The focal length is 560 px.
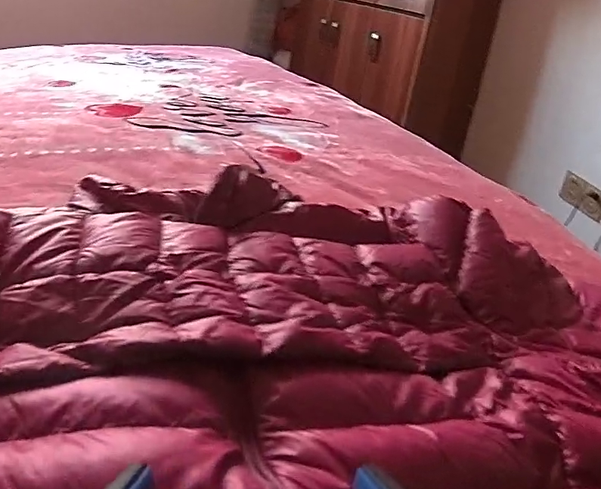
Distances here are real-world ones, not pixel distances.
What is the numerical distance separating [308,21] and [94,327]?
2.173 meters

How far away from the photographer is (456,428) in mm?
252

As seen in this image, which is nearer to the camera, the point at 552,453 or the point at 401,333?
the point at 552,453

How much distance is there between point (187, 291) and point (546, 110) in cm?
160.4

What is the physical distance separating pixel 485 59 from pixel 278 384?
70.91 inches

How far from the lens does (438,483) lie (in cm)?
22.7

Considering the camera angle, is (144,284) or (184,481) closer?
(184,481)

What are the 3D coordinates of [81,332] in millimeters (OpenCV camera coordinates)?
(-113, 43, 272)

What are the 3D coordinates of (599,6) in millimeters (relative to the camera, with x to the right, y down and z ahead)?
(871, -728, 1370)

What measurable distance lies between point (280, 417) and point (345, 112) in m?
0.758

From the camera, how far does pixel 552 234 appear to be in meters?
0.632

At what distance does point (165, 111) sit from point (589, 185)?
4.125ft

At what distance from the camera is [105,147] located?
2.014ft

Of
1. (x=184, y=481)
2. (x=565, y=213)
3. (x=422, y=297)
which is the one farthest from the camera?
(x=565, y=213)

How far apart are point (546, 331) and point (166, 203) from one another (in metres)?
0.296

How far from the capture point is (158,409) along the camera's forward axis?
23.2 cm

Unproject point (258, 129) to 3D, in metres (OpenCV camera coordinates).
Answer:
(-0.055, -0.159, 0.757)

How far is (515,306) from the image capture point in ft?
1.267

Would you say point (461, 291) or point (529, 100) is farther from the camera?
point (529, 100)

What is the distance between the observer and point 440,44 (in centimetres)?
169.4

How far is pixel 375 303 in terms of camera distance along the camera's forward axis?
0.344 metres

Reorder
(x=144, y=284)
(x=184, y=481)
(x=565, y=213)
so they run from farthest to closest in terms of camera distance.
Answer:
(x=565, y=213) → (x=144, y=284) → (x=184, y=481)

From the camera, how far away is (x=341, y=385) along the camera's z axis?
269 mm
